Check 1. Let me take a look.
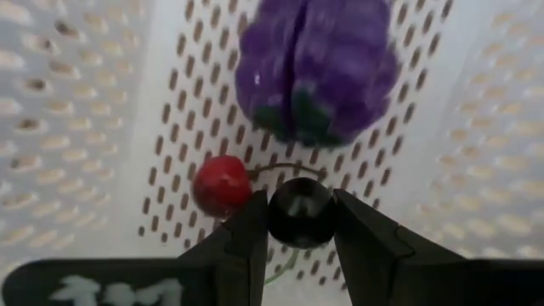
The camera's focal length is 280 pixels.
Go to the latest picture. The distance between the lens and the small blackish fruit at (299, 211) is 95 mm.
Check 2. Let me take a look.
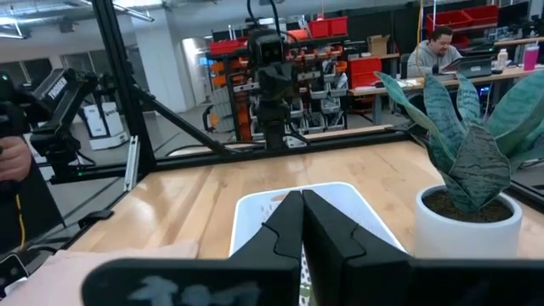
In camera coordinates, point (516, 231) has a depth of 267 mm.
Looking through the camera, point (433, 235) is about 295 mm away.
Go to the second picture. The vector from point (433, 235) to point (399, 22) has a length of 4035 mm.
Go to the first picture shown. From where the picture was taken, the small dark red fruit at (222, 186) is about 106 mm away.
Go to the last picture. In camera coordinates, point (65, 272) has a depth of 366 mm.
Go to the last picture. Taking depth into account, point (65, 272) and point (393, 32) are 4144 mm apart.
